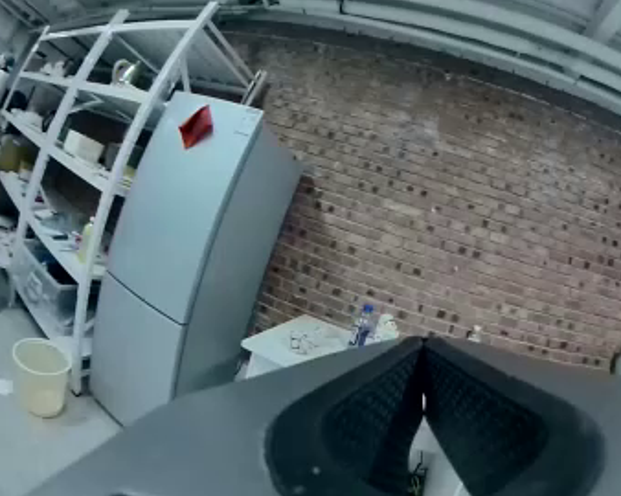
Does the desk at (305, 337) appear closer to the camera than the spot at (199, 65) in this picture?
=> yes
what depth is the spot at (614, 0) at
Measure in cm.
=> 47.7 centimeters
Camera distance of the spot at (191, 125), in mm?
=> 1080 millimeters
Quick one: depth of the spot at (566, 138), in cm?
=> 105.9 centimeters
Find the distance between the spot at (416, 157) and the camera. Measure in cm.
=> 137.7 centimeters
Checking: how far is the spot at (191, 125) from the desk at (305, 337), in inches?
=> 35.8 inches
